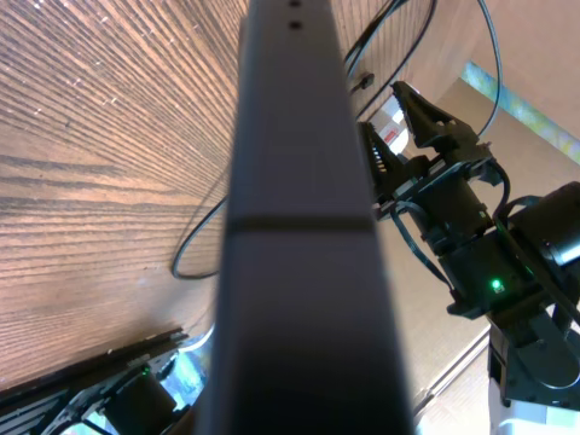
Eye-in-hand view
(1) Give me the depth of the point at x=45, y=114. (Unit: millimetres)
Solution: Approx. 153 millimetres.
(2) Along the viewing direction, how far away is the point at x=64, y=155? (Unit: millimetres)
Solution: Approx. 176 millimetres.
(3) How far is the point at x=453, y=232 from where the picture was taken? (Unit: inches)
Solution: Approx. 13.0 inches.
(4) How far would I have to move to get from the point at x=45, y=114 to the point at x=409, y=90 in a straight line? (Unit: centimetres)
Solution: Approx. 30.4 centimetres.
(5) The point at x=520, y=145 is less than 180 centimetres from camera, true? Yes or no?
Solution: Yes.
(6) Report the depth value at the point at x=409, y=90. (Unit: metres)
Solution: Approx. 0.363 metres.
